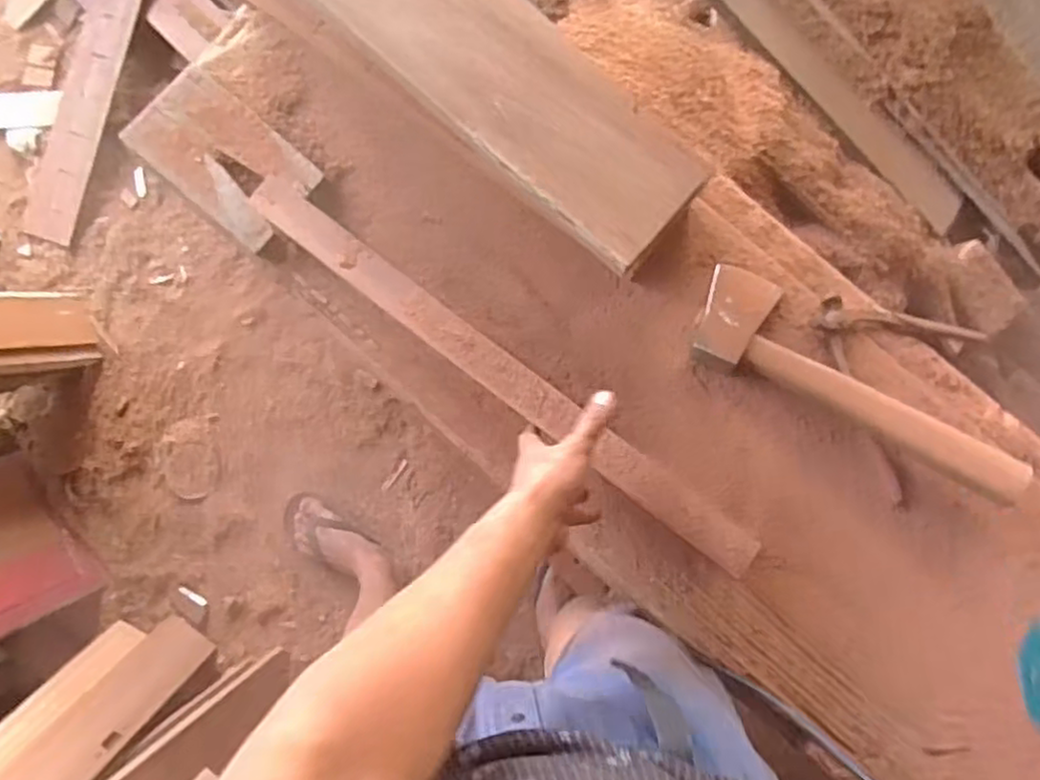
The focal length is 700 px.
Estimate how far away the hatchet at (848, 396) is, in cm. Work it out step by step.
Endpoints: (702, 311), (1033, 470)
True size ≈ 37.6 cm
Size in pixels = √((1033 − 702)² + (470 − 311)²) = 367 px
Distance = focal length × true size / size in pixels = 700 × 37.6 / 367 = 71.7 cm
